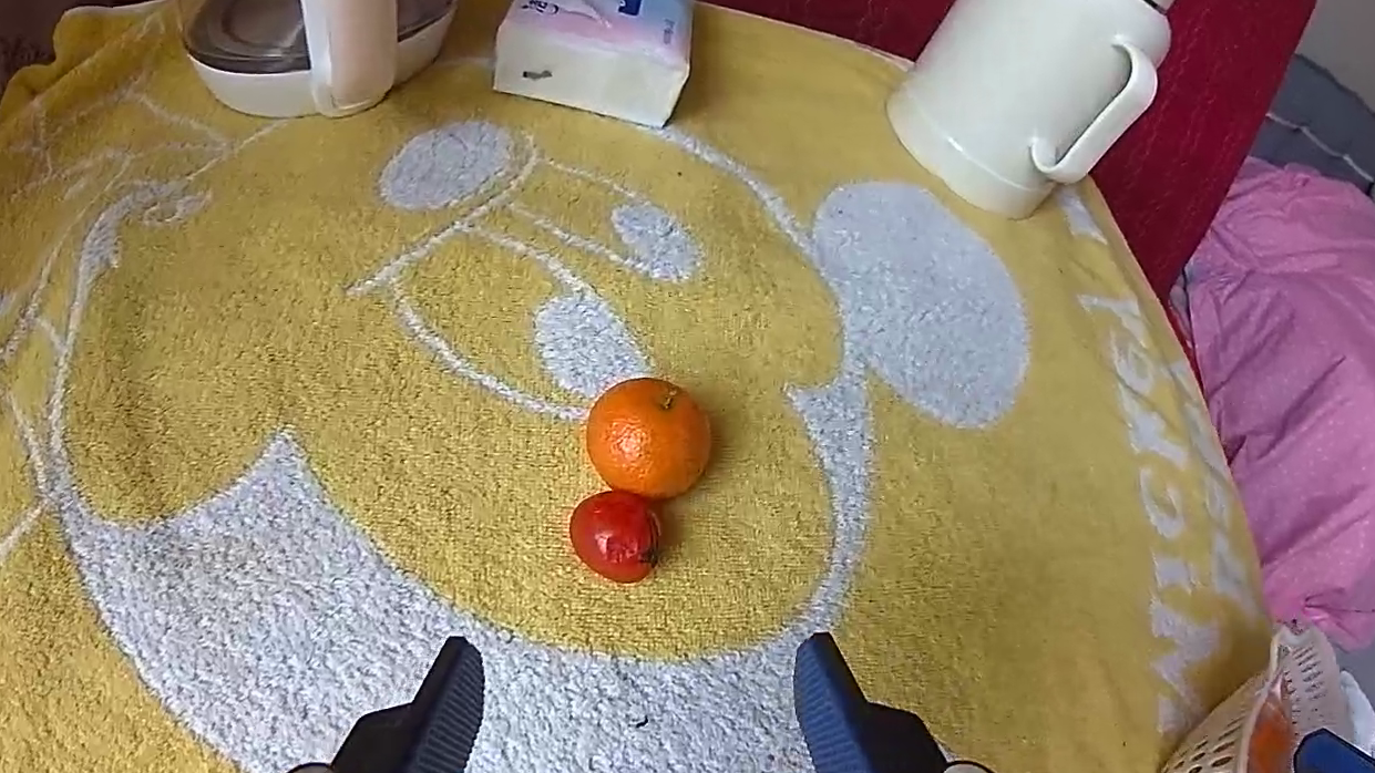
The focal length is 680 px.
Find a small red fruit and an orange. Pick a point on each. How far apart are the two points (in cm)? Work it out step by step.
Small red fruit: at (617, 529), depth: about 20.5 cm
Orange: at (647, 435), depth: about 21.1 cm
Offset across the image: about 3.0 cm
Depth offset = 21.1 - 20.5 = 0.6 cm
Distance = sqrt(offset across the image^2 + depth offset^2) = sqrt(3.0^2 + 0.6^2) = 3.1 cm
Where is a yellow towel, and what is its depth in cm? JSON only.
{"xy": [216, 410], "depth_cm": 20.5}
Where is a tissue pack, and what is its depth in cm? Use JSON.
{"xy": [598, 26], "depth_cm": 27.0}
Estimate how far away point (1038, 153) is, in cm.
31.6
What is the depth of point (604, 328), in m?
0.256
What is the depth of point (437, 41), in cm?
28.6
